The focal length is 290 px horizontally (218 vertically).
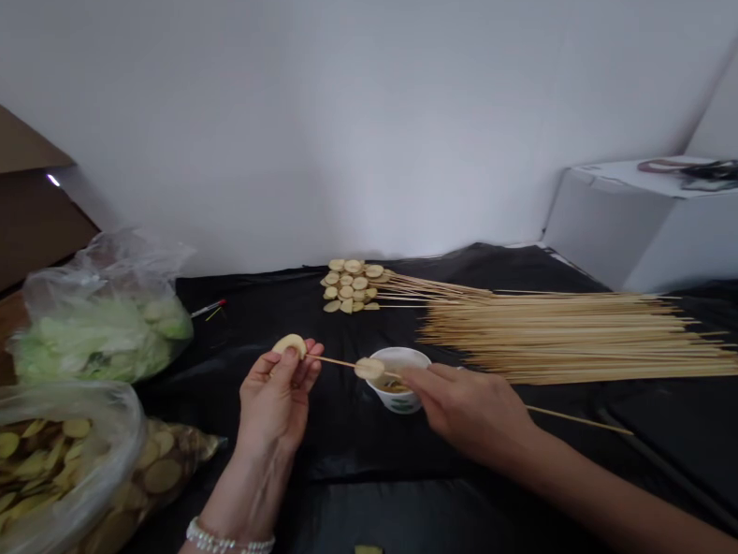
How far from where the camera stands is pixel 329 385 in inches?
15.70

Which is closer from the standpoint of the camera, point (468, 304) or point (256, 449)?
point (256, 449)

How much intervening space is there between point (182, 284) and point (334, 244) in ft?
1.34

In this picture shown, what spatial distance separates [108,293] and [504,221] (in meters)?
0.76

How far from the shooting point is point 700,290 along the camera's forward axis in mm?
460

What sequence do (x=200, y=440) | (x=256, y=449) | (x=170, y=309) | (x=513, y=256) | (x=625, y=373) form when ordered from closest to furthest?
1. (x=256, y=449)
2. (x=200, y=440)
3. (x=625, y=373)
4. (x=170, y=309)
5. (x=513, y=256)

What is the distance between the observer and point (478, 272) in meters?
0.62

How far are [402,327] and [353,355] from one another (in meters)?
0.10

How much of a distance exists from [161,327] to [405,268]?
49.0 centimetres

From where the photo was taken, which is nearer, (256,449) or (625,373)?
(256,449)

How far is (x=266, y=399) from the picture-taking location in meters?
0.27

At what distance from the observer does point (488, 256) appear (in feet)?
2.18

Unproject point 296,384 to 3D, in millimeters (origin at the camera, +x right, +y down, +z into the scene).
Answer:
(-81, 159, 328)

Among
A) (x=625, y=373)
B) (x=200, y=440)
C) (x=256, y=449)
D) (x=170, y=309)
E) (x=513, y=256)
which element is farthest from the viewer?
(x=513, y=256)

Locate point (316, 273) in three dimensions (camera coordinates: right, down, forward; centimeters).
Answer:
(-12.2, -1.2, 66.5)

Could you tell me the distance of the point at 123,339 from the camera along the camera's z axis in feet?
1.25

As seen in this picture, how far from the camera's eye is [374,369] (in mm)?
306

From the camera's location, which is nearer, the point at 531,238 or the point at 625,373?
the point at 625,373

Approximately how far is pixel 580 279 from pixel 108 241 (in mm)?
770

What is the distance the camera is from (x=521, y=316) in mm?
459

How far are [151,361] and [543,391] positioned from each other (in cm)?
52.4

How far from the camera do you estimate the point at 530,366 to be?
399 mm

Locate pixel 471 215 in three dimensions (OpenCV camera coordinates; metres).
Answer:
(0.228, -0.183, 0.665)
